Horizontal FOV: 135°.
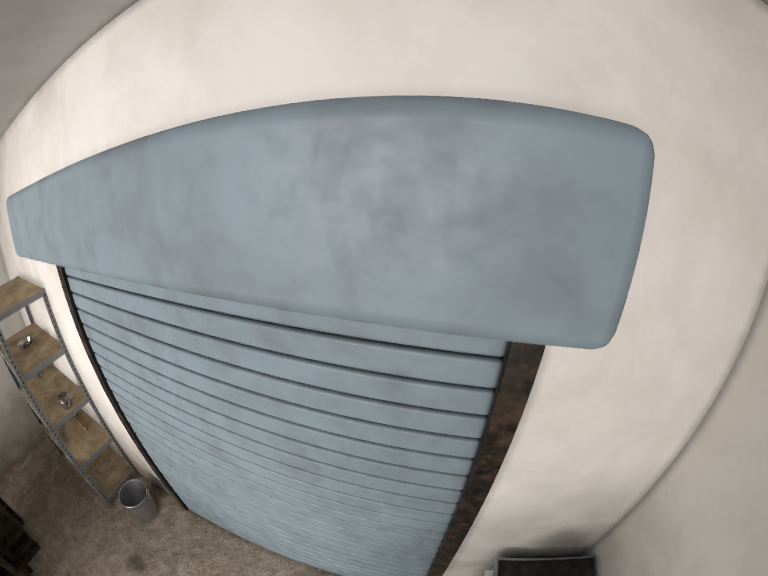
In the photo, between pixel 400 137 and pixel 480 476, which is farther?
pixel 480 476

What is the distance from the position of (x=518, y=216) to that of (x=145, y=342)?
4.002ft

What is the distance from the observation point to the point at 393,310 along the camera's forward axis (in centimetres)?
38.3

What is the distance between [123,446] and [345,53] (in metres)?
2.93

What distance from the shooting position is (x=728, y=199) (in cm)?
37.9

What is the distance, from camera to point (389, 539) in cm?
108.7

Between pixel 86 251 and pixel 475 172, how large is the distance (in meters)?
0.81

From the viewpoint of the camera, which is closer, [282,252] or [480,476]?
[282,252]

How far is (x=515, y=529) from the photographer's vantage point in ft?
3.01

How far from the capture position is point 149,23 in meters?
0.52

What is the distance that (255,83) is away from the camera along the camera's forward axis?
0.54 m

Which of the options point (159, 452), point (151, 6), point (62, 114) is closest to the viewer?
point (151, 6)

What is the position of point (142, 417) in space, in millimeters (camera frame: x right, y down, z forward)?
(-1257, 674, 1275)

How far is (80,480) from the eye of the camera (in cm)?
166.8

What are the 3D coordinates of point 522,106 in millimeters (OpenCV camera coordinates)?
(138, -181, 270)

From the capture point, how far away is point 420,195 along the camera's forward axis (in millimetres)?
322

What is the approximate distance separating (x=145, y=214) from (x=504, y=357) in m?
0.73

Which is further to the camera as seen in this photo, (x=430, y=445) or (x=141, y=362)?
(x=141, y=362)

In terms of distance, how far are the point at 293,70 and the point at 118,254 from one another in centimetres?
49.9

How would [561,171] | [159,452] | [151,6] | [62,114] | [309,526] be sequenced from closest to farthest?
[561,171] < [151,6] < [62,114] < [309,526] < [159,452]

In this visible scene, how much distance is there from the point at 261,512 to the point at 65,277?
1.51 m

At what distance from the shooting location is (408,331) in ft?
2.12

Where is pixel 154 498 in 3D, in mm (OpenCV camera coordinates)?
(-1881, 1725, 1801)
